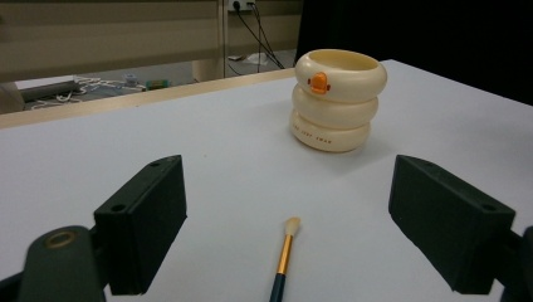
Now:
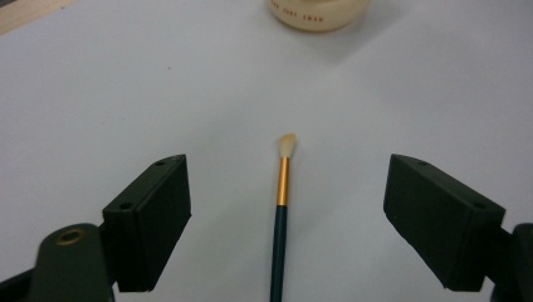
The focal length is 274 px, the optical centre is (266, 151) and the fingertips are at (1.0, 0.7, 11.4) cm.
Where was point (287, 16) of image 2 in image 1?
[303, 136]
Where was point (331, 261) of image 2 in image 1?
out of view
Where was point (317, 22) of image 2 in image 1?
[326, 143]
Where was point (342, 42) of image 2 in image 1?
[347, 161]
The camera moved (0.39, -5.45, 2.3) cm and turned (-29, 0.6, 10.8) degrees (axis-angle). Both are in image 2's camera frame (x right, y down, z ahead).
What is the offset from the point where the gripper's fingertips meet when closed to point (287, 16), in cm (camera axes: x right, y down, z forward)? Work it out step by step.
Same point in image 1: (303, 136)
Lens distortion: small
Corrected for the turn = (303, 136) rotated by (29, -0.6, -10.8) degrees = (288, -28)
Shift in y = -28 - 16 = -44 px
Pixels from centre = -28 - 151 = -179 px
Depth = (focal length * move down - pixels from centre * move ahead) / shift = (274 * (-5.45) - (-179) * 2.3) / (-44) = (-1493.3 - (-411.7)) / (-44) = -1081.6 / (-44) = 24.6 cm
Right of the camera = (x - centre x) * depth / focal length = (287 - 266) * 24.6 / 274 = 1.9 cm
Down from the camera = (y - centre y) * depth / focal length = (16 - 151) * 24.6 / 274 = -12.1 cm
From the fingertips = (right, down, depth) - fingertips = (1.9, -12.1, 24.6) - (1.0, 0.7, 11.4) = (0.9, -12.8, 13.2) cm
If I closed now, would that point be between the fingertips? no
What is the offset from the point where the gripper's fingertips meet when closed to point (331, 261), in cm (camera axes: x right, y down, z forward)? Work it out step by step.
Same point in image 1: out of view, so can't triangulate
Depth by eye ≈ 16.8 cm
Right of the camera = (x - centre x) * depth / focal length = (331 - 266) * 16.8 / 274 = 4.0 cm
Down from the camera = (y - centre y) * depth / focal length = (261 - 151) * 16.8 / 274 = 6.7 cm
From the fingertips = (right, down, depth) - fingertips = (4.0, 6.7, 16.8) - (1.0, 0.7, 11.4) = (3.0, 6.0, 5.4) cm
If I closed now, would that point be between the fingertips? no
